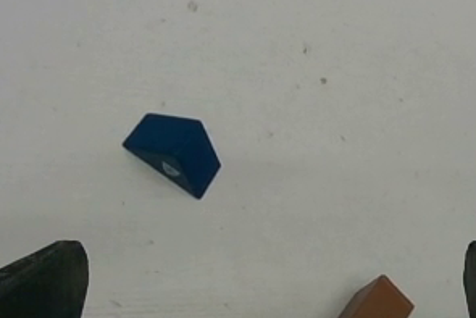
Scanning upward from the bottom edge of the image, which of the blue block at (173,144) or the brown-orange block at (375,317) do you hit first?
A. the blue block
B. the brown-orange block
B
Should a planner that only sees the left half of the picture be able to grasp the brown-orange block at (375,317)?
A. no
B. yes
A
After a horizontal flip of the picture, which one should I tell a viewer is the leftmost, the blue block at (173,144) or the brown-orange block at (375,317)?
A. the blue block
B. the brown-orange block
B
